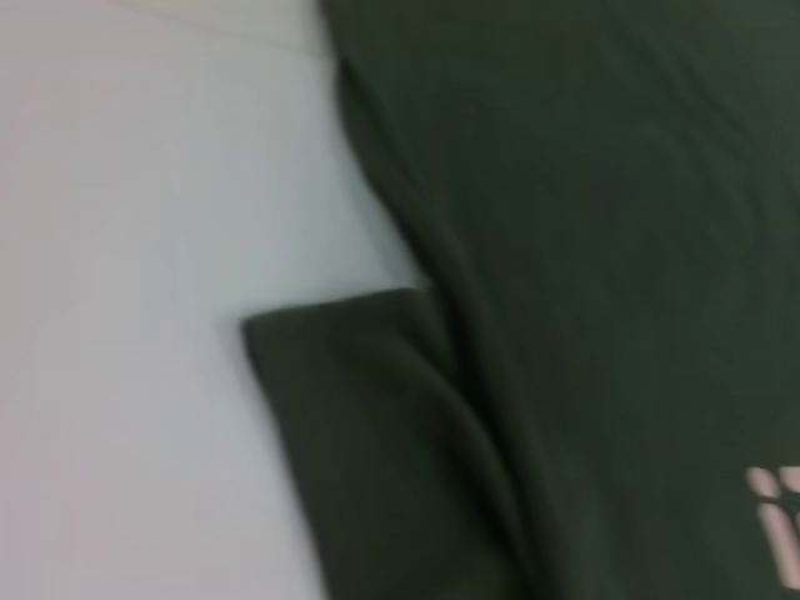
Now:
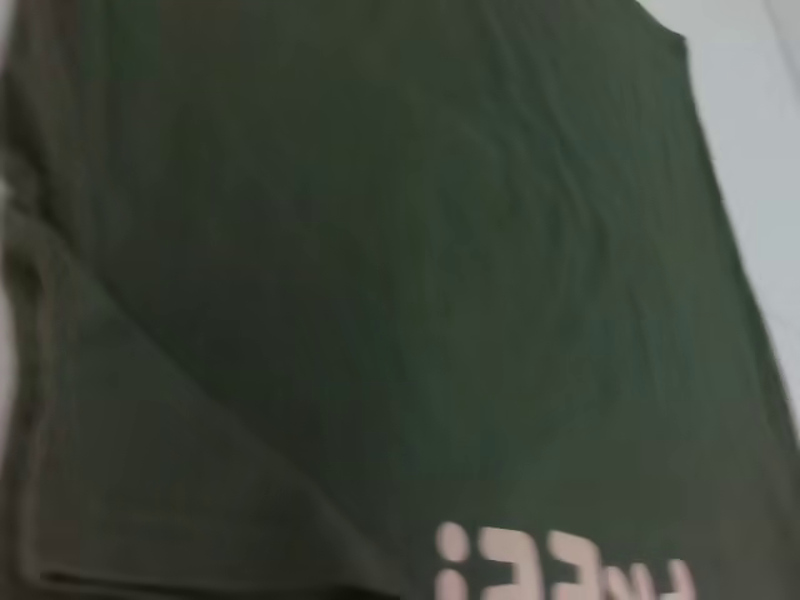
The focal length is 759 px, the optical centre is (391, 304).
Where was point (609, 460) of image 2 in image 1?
out of view
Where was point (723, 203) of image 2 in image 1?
out of view
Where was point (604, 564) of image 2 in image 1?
out of view
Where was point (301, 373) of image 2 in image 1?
[614, 367]
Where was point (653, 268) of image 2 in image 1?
out of view
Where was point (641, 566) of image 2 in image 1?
out of view
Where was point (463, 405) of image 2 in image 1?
[738, 372]
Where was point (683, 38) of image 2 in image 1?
out of view
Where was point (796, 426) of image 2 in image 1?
out of view
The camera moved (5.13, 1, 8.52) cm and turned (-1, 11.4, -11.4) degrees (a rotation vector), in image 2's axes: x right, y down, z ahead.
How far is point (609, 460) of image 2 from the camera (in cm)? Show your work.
In image 1: out of view, so can't triangulate
Depth by eye ≈ 34.9 cm
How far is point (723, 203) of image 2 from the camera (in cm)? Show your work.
In image 1: out of view, so can't triangulate
Depth by eye ≈ 58.6 cm
